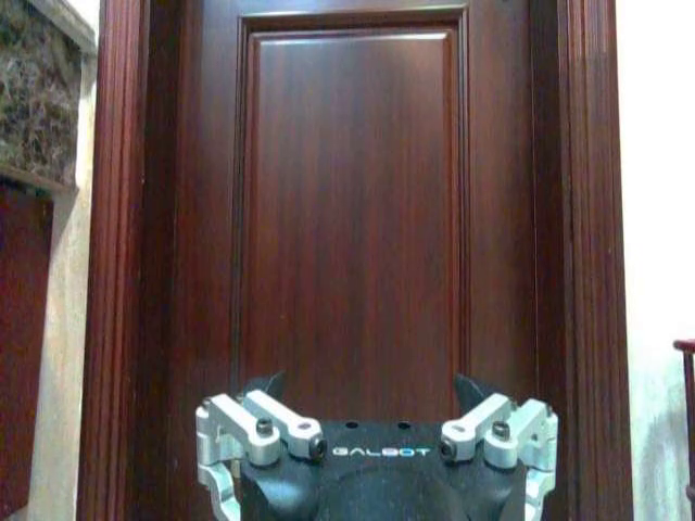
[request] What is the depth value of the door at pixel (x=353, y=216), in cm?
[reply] 67.0 centimetres
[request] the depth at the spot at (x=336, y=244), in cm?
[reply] 67.0 centimetres
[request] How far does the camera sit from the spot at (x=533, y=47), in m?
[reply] 0.652 metres
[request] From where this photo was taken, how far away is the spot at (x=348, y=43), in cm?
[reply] 68.9 centimetres
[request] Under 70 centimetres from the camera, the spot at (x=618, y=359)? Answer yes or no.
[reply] yes
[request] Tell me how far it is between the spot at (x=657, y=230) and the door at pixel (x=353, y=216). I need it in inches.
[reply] 19.1 inches
